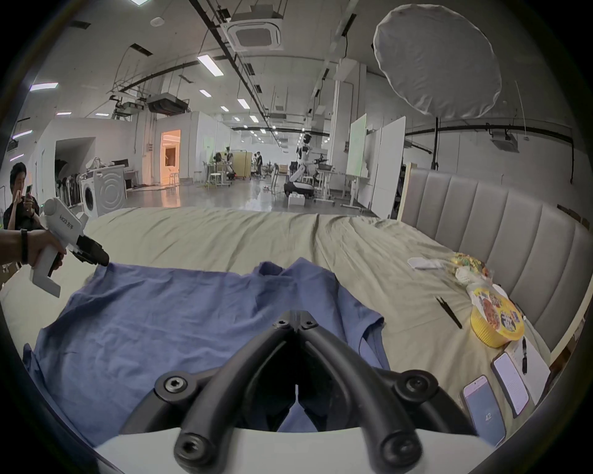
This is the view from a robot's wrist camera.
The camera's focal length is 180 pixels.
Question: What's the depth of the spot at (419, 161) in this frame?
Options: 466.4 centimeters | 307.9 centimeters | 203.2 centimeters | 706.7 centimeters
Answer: 706.7 centimeters

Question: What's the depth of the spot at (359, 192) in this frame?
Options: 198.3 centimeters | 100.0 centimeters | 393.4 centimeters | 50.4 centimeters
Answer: 393.4 centimeters

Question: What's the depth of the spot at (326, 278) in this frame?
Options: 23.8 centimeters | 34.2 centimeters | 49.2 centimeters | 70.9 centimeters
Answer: 34.2 centimeters

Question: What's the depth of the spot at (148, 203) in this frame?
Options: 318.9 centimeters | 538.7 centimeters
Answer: 318.9 centimeters

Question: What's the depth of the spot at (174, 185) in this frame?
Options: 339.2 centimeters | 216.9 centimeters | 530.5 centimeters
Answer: 530.5 centimeters

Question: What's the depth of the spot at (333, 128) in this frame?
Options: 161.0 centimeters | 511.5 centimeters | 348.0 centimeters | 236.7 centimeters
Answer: 511.5 centimeters

